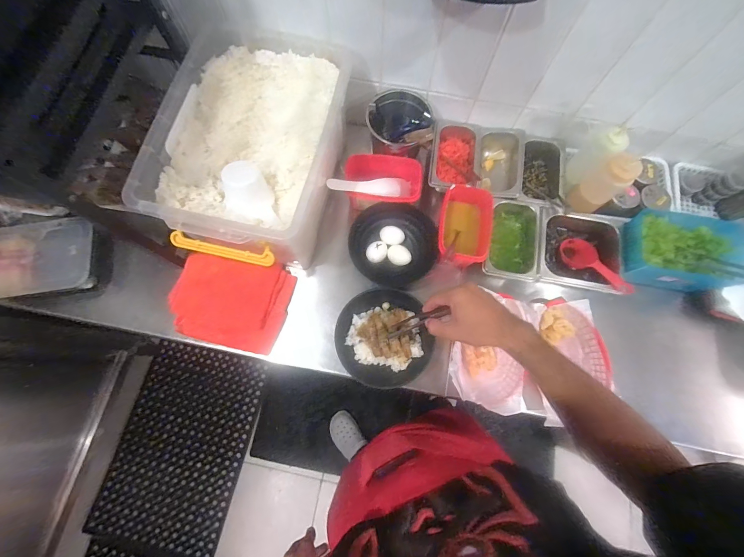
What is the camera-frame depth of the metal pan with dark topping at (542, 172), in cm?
74.7
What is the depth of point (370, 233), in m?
0.668
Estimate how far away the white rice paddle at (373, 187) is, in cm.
71.0
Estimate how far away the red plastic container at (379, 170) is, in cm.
72.3
